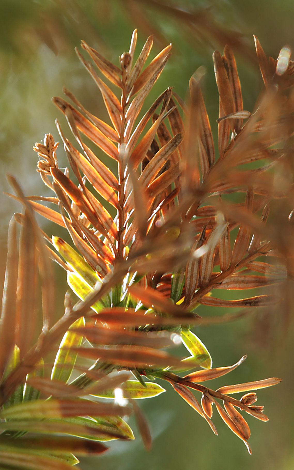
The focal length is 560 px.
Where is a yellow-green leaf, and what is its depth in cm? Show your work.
Position in the image: (136, 390)
Opposite edges: (93, 395), (164, 388)
Apparent size = √((164 − 93)² + (395 − 388)²) = 71 px
Real size ≈ 1.9 cm
Distance from the camera = focal length × real size ÷ apparent size = 560 × 1.9 ÷ 71 = 15.0 cm
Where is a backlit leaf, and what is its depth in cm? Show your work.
Position in the image: (195, 347)
Opposite edges: (182, 329), (211, 366)
Apparent size = √((211 − 182)² + (366 − 329)²) = 47 px
Real size ≈ 1.3 cm
Distance from the camera = focal length × real size ÷ apparent size = 560 × 1.3 ÷ 47 = 15.5 cm
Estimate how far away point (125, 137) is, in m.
0.150
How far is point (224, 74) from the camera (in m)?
0.146
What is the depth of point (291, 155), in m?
0.130
